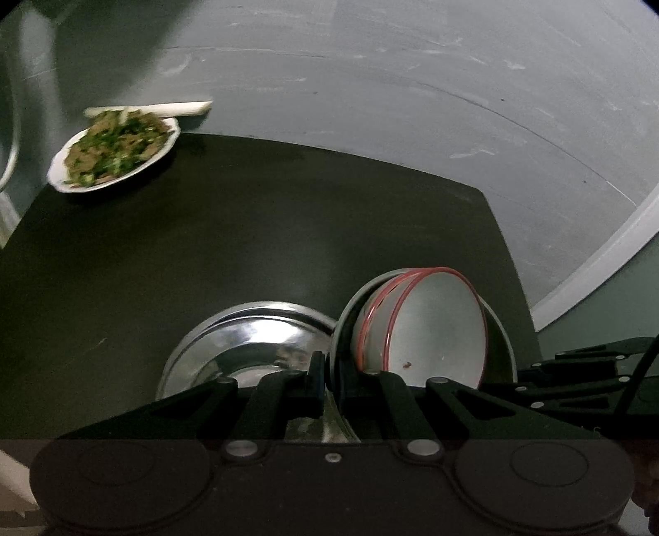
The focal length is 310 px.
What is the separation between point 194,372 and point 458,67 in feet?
1.50

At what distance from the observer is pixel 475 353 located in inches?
6.48

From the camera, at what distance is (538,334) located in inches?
31.94

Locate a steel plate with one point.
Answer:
[247,343]

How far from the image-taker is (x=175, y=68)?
1.079ft

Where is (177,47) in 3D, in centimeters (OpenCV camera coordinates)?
(-20.4, -29.9, 30.5)

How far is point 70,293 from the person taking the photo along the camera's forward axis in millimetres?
226

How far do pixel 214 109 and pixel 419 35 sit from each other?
0.30 metres

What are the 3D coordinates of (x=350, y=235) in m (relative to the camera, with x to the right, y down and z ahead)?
(0.024, -0.037, 0.346)

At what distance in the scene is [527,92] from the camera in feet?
1.11

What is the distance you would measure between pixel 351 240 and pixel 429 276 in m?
0.19

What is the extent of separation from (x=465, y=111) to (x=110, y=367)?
521mm

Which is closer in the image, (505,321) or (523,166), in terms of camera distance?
(505,321)

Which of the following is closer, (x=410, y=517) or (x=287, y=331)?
(x=410, y=517)

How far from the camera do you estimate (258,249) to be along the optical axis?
1.006 feet

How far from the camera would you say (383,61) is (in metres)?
0.34

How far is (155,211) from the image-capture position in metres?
0.31

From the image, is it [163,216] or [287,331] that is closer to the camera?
[287,331]

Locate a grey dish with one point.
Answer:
(501, 334)
